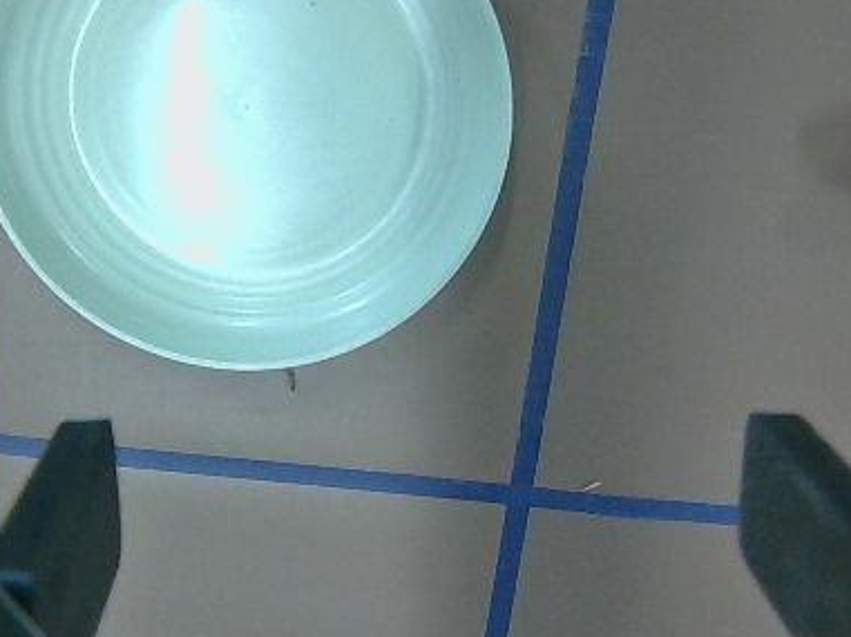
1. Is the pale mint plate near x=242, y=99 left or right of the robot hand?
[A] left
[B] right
A
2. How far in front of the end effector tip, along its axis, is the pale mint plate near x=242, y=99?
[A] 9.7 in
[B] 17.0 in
A
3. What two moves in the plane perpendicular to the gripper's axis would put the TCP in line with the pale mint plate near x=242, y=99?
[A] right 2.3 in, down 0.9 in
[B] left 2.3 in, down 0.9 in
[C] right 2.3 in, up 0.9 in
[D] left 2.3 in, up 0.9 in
D
